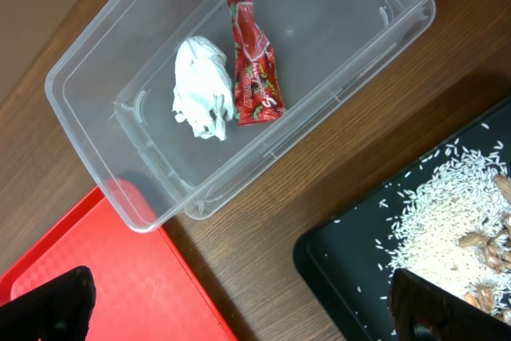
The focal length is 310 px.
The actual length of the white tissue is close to 4.0 inches.
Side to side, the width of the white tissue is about 2.4 inches.
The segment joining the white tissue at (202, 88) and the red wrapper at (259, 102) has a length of 2.4 inches.
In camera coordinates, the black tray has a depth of 12.0 inches.
